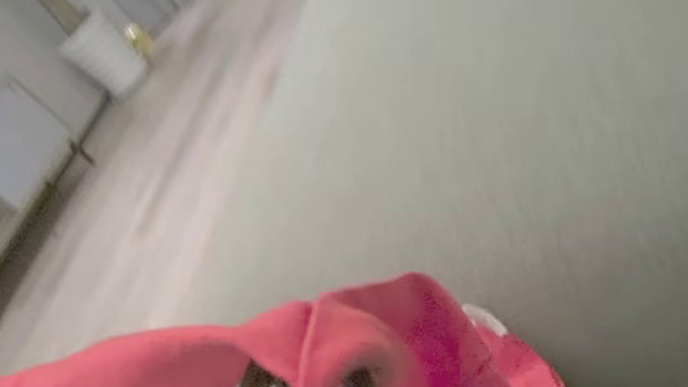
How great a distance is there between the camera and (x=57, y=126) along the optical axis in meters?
2.678

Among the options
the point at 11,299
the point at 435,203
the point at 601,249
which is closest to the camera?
the point at 601,249

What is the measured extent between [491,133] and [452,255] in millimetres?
82

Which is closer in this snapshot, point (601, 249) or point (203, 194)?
point (601, 249)

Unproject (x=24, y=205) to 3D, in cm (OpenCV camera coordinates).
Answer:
(-124.0, 4.4, 242.0)

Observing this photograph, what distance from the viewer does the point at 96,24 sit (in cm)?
321.6

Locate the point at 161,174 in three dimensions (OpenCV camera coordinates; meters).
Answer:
(-0.589, -0.060, 2.062)

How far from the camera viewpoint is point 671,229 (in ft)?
1.031

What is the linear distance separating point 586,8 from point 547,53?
4.1 centimetres

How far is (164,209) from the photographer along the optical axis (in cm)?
182.5

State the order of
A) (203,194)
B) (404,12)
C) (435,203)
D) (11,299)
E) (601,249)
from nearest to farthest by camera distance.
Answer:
(601,249) < (435,203) < (404,12) < (203,194) < (11,299)

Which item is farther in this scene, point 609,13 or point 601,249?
point 609,13

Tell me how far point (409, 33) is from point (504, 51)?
0.417 feet

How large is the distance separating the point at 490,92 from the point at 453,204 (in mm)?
84

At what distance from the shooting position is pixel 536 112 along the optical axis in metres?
0.393

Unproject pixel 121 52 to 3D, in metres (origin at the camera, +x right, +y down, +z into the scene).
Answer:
(-1.125, -0.704, 3.294)

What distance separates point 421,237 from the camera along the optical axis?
0.397 metres

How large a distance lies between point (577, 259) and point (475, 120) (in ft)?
0.405

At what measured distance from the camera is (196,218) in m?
1.613

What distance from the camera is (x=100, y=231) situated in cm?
210.5

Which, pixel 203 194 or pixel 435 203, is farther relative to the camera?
pixel 203 194

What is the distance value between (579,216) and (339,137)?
0.755 ft

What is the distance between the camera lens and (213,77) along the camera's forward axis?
7.970 feet
